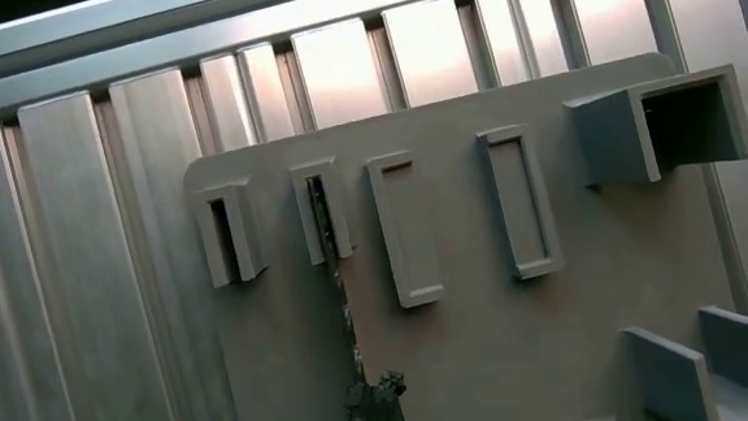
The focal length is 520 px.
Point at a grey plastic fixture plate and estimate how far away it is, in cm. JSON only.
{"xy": [498, 273], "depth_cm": 20.8}
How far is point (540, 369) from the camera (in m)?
0.208
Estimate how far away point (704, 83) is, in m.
0.175
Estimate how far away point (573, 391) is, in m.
0.209
